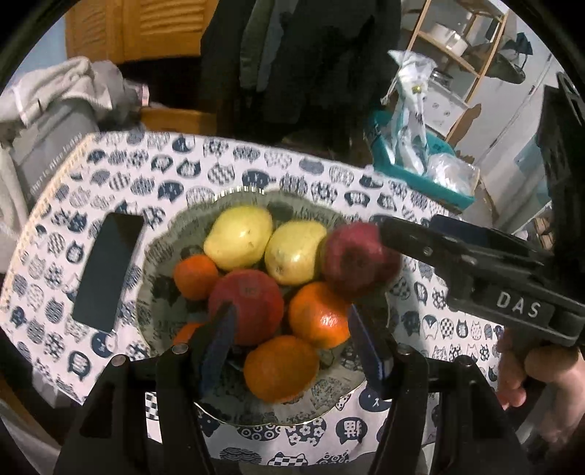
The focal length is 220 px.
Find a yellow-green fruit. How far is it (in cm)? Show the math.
Pixel: (238, 236)
Opposite edges: (224, 270), (251, 205)
Apparent size = sqrt((251 - 224)^2 + (270 - 205)^2) = 70 px
Physical size ≈ 7.2 cm
Depth = focal length * physical size / apparent size = 220 * 7.2 / 70 = 22.6 cm
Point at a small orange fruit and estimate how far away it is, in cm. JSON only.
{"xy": [196, 276], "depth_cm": 19.8}
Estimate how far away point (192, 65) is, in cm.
50.4
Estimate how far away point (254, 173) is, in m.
0.31
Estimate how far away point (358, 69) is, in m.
0.40
